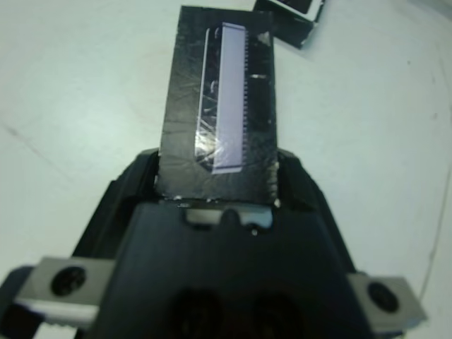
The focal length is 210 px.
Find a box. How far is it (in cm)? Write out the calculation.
Location: (219, 152)
Opposite edges: (166, 102), (275, 108)
Apparent span = √((275 - 166)² + (108 - 102)²) = 109 px
Physical span ≈ 5.4 cm
Depth = focal length · physical span / apparent span = 210 · 5.4 / 109 = 10.4 cm
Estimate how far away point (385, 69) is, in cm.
18.7
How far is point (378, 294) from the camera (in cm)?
4.9
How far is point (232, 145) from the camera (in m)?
0.097
